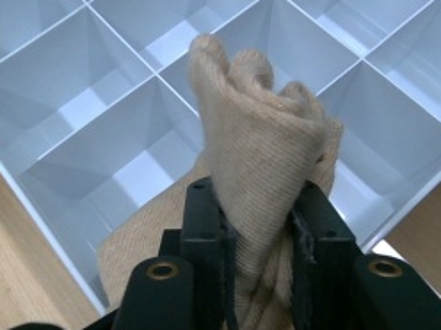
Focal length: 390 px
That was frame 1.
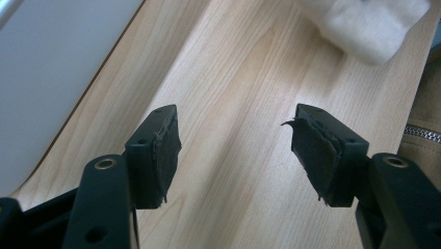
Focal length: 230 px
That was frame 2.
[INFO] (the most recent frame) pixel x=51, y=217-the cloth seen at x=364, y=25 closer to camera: pixel x=51, y=217
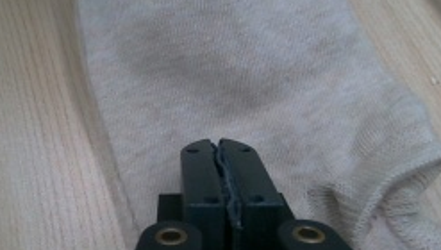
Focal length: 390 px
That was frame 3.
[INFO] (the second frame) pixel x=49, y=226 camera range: 6.4 cm
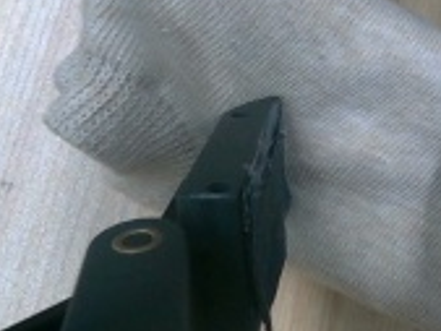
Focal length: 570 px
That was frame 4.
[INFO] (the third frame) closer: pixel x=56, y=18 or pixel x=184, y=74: pixel x=184, y=74
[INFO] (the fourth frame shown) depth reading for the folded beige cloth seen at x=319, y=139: 9.5 cm
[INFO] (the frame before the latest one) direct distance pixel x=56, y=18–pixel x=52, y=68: 2.2 cm
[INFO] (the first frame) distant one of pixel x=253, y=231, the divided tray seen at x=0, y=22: the divided tray seen at x=0, y=22
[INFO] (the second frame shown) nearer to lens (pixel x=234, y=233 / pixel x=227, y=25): pixel x=234, y=233
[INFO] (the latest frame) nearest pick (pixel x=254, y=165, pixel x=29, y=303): pixel x=254, y=165
